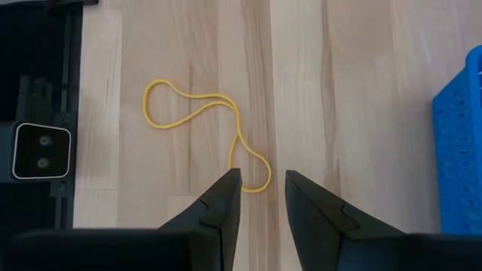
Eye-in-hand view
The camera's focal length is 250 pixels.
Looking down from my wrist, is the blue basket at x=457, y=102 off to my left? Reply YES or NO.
NO

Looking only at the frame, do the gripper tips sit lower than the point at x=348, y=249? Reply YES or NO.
NO

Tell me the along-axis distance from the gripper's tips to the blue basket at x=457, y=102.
about 4.1 centimeters

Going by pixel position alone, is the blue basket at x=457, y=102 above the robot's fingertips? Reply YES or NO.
YES

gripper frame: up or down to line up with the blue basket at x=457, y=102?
up

